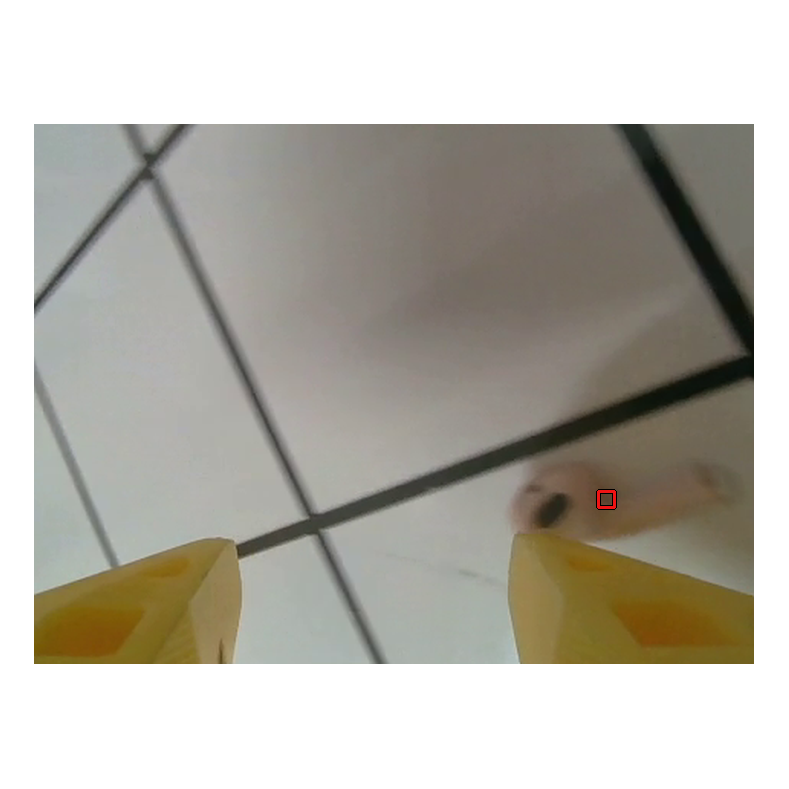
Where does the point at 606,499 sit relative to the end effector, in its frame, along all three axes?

For the tool tip to get to the point at 606,499, move it 40 mm right, 3 mm up and 12 mm forward.

